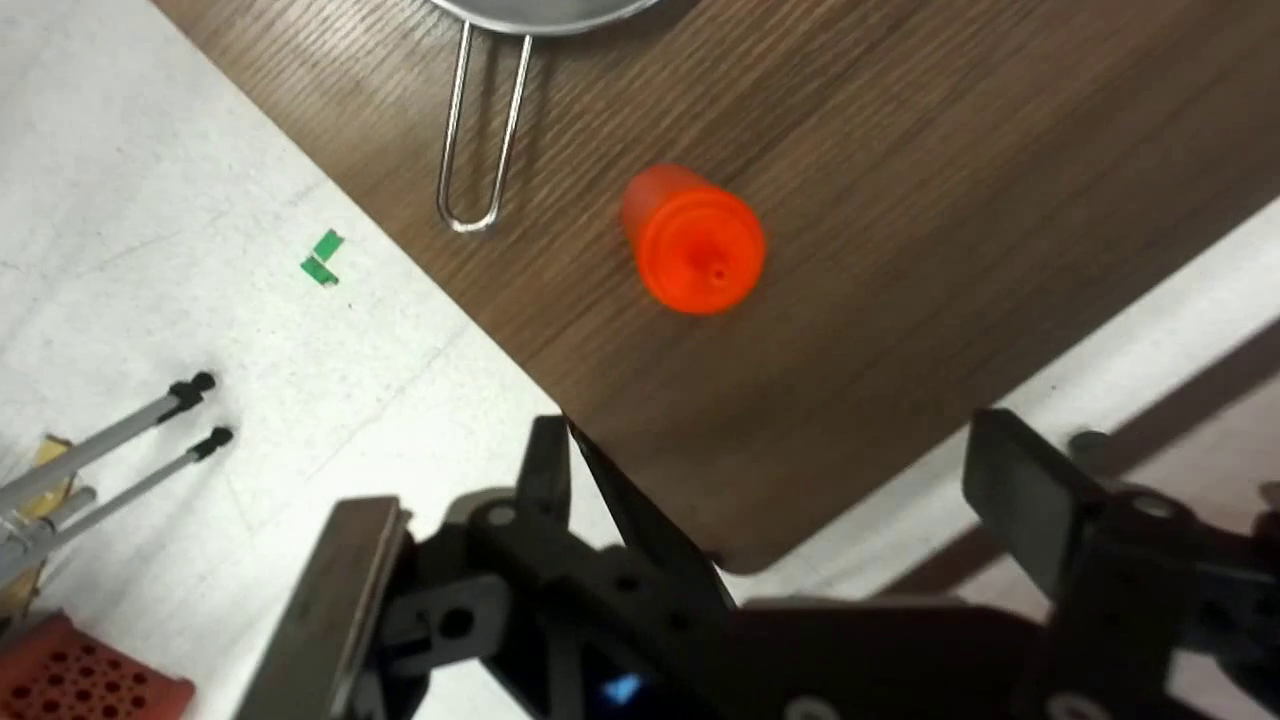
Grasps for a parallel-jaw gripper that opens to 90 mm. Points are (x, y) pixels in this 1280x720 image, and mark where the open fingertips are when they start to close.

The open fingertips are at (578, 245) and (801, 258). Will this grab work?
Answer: Yes

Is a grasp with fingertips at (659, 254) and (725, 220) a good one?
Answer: No

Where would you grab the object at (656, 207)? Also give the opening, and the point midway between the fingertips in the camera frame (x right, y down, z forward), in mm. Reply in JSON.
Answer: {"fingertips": [[610, 278], [777, 194]], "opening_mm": 57, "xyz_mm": [16, -39, 228]}

